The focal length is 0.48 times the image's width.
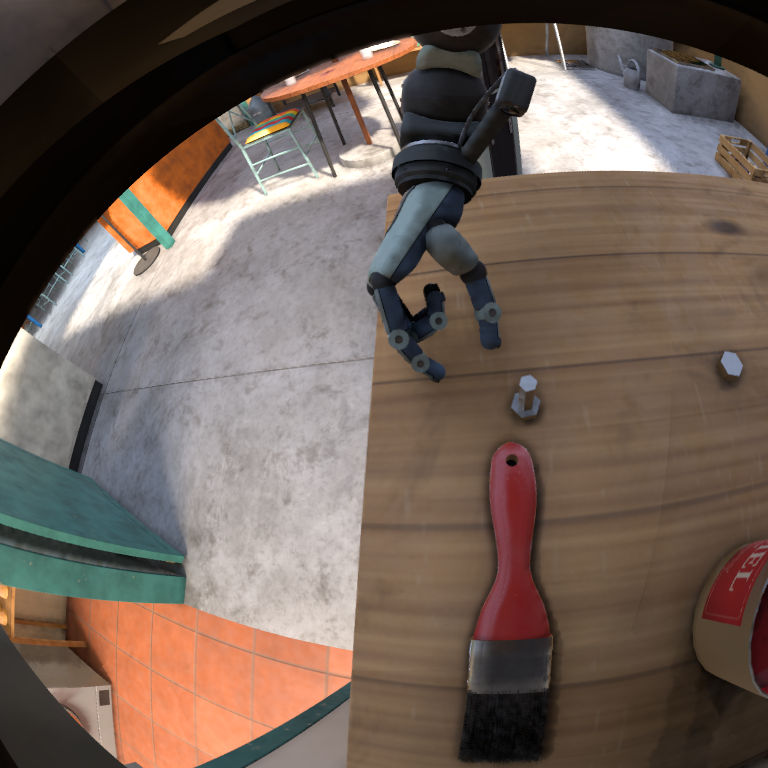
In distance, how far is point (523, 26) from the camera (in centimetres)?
243.5

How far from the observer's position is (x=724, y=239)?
0.818ft

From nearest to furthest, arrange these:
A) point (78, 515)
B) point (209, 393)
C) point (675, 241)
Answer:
point (675, 241) → point (78, 515) → point (209, 393)

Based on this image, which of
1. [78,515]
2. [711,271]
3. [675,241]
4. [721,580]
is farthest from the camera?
[78,515]

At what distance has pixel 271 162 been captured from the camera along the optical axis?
276.6 cm

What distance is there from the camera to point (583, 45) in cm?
244.8

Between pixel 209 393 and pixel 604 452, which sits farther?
pixel 209 393

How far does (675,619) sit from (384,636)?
0.656 feet

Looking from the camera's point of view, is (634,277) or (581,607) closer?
(581,607)

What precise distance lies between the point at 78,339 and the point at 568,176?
152.34 inches

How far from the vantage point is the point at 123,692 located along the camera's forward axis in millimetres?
1012

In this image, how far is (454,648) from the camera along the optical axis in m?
0.191

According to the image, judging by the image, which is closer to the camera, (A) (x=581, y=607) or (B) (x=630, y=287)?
(A) (x=581, y=607)

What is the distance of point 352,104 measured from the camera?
1.913 meters

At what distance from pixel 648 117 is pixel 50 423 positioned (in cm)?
468.6

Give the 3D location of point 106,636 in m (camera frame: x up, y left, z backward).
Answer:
(-1.314, 1.445, -1.181)

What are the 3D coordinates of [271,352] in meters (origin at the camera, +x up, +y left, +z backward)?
(0.145, 0.517, -1.620)

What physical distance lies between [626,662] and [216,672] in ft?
4.943

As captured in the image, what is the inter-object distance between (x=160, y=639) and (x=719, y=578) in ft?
6.050

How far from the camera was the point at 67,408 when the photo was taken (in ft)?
5.744

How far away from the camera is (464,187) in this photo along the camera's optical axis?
0.712 feet

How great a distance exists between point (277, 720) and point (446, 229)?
59.37 inches

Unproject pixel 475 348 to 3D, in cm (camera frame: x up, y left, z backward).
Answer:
(2.8, -7.3, -28.6)
